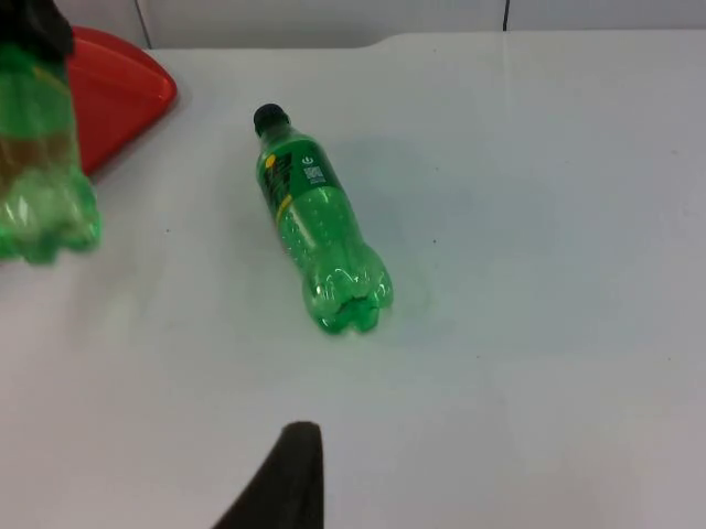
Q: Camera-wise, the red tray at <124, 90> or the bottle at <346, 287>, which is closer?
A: The bottle.
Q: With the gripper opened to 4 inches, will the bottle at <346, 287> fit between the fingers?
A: Yes.
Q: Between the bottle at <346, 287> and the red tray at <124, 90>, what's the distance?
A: 37 centimeters.
